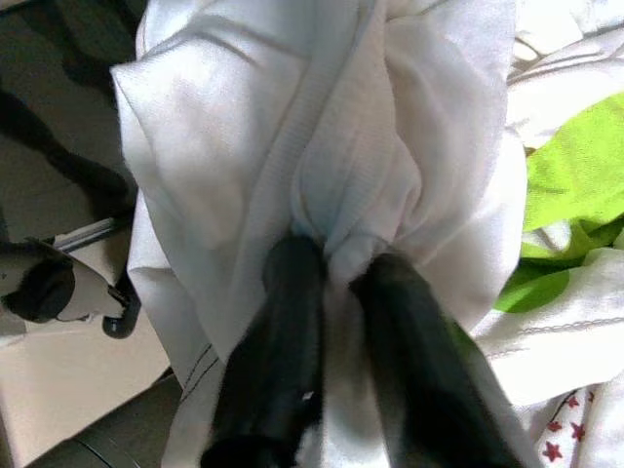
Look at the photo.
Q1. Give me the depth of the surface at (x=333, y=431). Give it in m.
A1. 0.086 metres

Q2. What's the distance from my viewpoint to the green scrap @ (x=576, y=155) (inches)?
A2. 4.7 inches

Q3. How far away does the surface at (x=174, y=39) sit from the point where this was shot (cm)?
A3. 10.9 centimetres

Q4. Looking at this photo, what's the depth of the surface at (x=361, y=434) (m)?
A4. 0.084 metres

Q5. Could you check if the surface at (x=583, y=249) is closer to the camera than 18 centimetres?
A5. Yes

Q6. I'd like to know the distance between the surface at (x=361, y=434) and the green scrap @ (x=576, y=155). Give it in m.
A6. 0.103 metres

